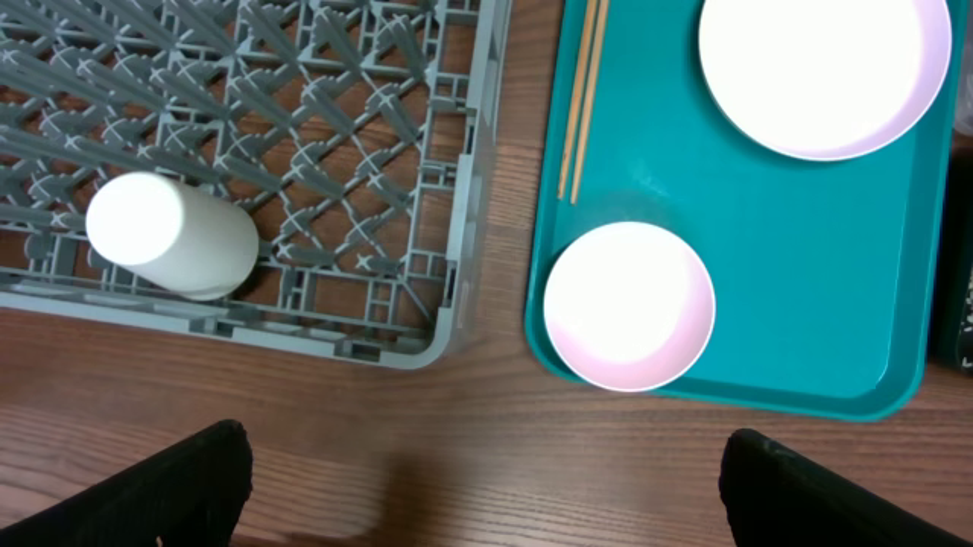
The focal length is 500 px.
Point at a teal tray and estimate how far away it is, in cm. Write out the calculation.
Position in the image: (812, 234)
Edge pixels: (544, 167), (939, 214)
Span in the image = sqrt((939 - 544)**2 + (214 - 167)**2) = 398 px
Actual span ~ 30.2 cm
Distance = focal length * actual span / span in the image = 500 * 30.2 / 398 = 37.9 cm
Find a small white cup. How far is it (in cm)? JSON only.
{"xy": [167, 230], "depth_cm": 28.2}
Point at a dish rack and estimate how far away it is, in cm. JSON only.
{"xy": [345, 181], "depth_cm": 40.3}
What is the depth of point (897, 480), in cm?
38.3
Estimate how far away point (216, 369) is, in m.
0.41
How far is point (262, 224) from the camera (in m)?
0.40
